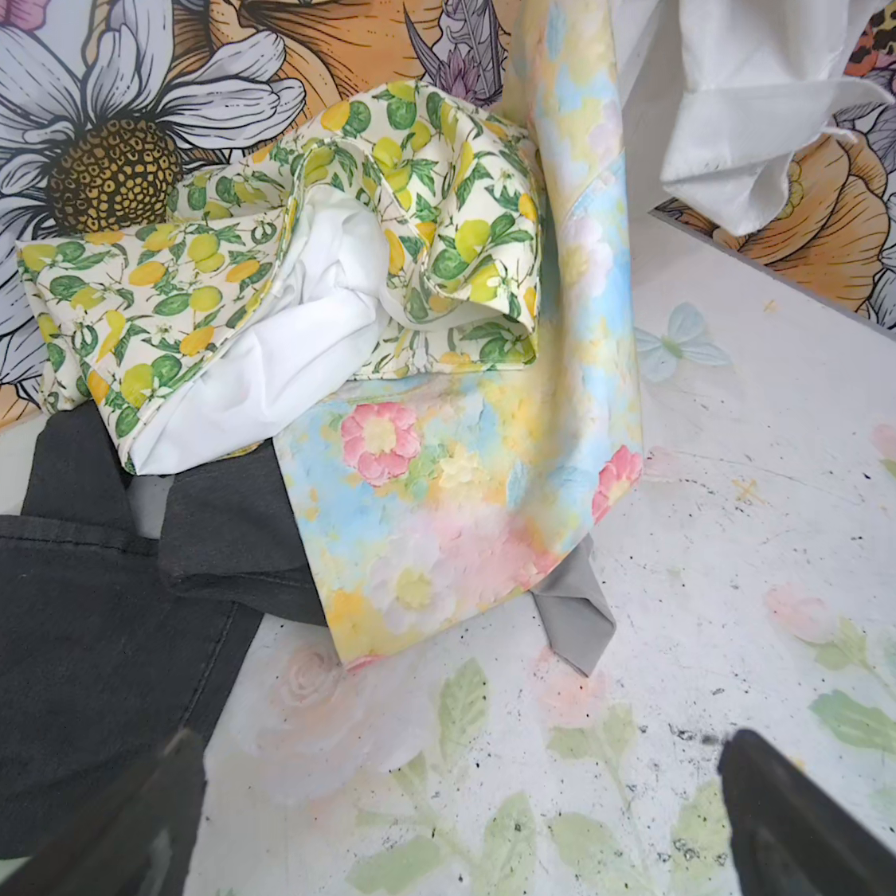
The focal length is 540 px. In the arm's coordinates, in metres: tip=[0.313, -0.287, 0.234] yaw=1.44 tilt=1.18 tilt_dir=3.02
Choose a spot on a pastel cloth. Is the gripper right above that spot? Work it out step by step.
Pastel cloth: at (454, 479)
Where the gripper would land: (463, 890)
Gap right in the image ≈ -0.004 m
Gap up in the image ≈ 0.170 m
Image right, in the arm's axes = (cos(yaw), sin(yaw)) = (cos(1.44), sin(1.44)) = (0.130, 0.991)
Image up, in the arm's axes = (-sin(yaw), cos(yaw)) = (-0.991, 0.130)
Move = gap right × image right + gap up × image up = -0.004 × (0.130, 0.991) + 0.170 × (-0.991, 0.130) = (-0.169, 0.018) m
Goal = tip + move = (0.313, -0.287) + (-0.169, 0.018) = (0.144, -0.269) m
Length of the move = √((-0.169)² + 0.018²) = 0.170 m
Lined up (within 0.02 m)? 0.170 ≥ 0.02, so no
